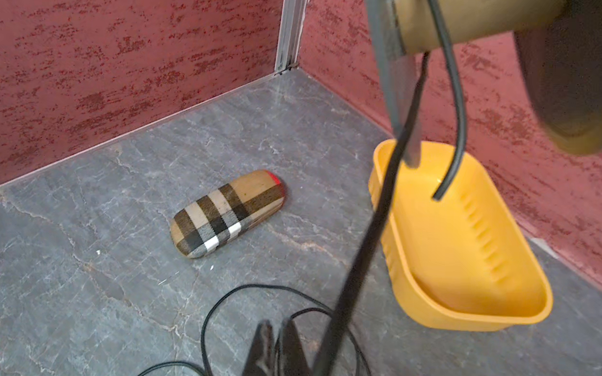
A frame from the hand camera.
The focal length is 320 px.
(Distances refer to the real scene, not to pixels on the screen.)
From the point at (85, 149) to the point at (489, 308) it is 63.2 cm.
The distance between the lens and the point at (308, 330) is 37.9 cm.
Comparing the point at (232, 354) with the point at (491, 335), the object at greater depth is the point at (491, 335).
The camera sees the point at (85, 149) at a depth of 51.9 cm.
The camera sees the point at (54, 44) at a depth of 38.8 cm.
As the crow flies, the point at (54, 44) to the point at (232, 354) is 42.6 cm.
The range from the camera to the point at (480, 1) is 13.6 cm.
